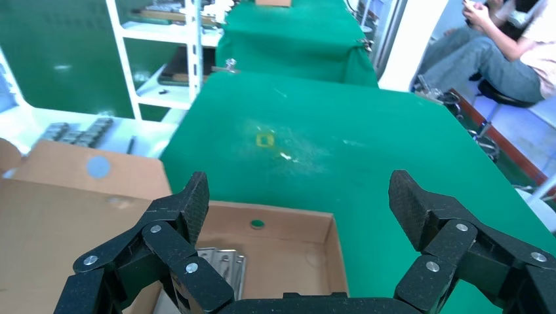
From the lens, the spot at (515,47) is about 143 cm away.
The nearer to the camera, of the spot at (324,121) and the spot at (54,159), is the spot at (54,159).
Of the spot at (433,81) and the spot at (367,131), the one nearer the lens is the spot at (367,131).
From the lens, the spot at (341,43) is about 110 cm away.
As far as I can tell, the spot at (407,111) is 66 cm from the camera.
Straight-line distance, the spot at (433,81) to the spot at (367,131): 132 cm.
